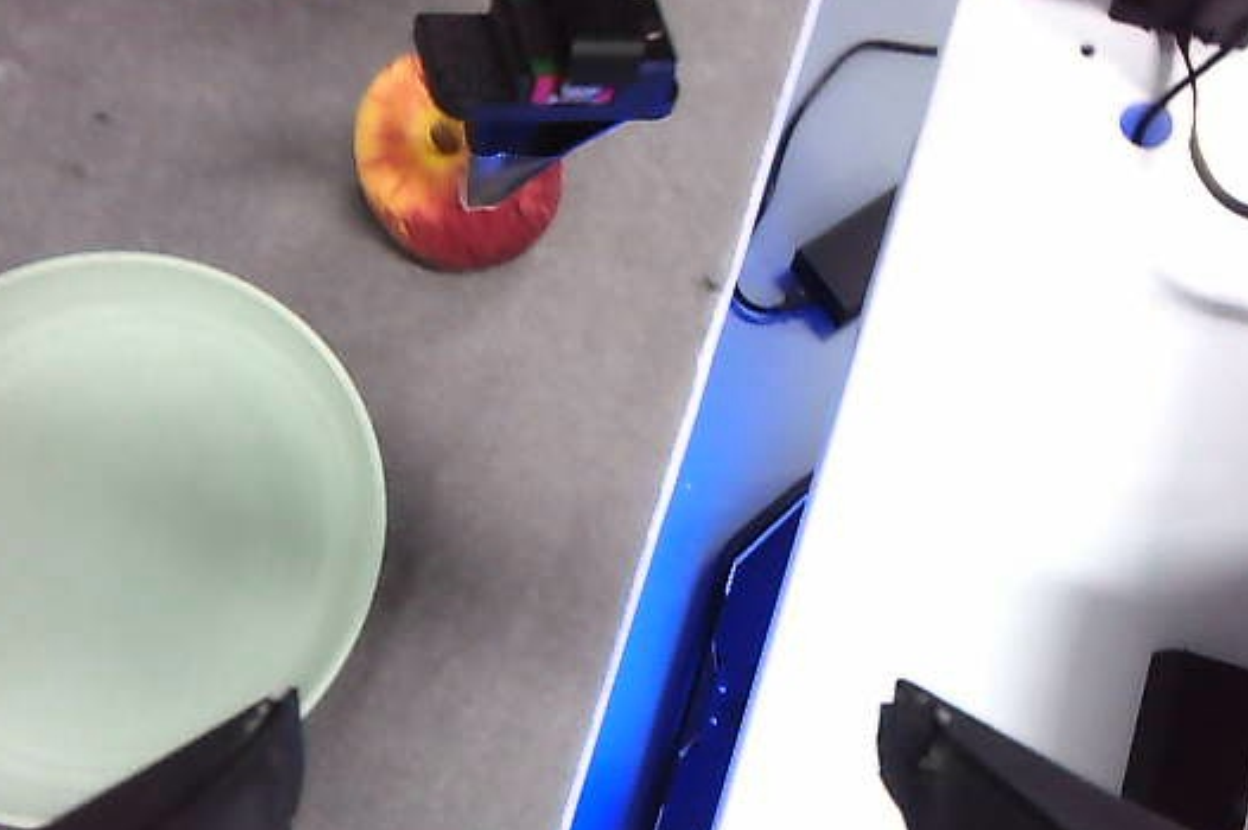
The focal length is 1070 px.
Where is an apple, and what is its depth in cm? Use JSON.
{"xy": [411, 143], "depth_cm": 35.2}
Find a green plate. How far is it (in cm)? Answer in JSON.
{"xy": [105, 494], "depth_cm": 38.8}
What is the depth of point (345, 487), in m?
0.383
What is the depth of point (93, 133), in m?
0.419
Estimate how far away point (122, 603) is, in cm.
38.0
